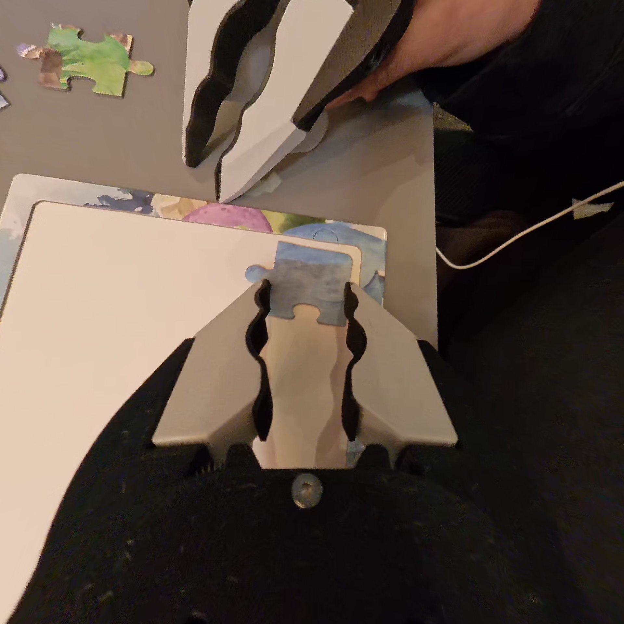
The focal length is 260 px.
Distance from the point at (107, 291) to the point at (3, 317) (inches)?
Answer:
~2.0 inches
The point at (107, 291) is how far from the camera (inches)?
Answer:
~5.6 inches
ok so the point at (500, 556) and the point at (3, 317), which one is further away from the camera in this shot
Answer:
the point at (3, 317)
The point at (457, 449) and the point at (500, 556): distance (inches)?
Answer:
~0.8 inches
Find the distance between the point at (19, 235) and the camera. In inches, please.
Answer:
~5.6 inches
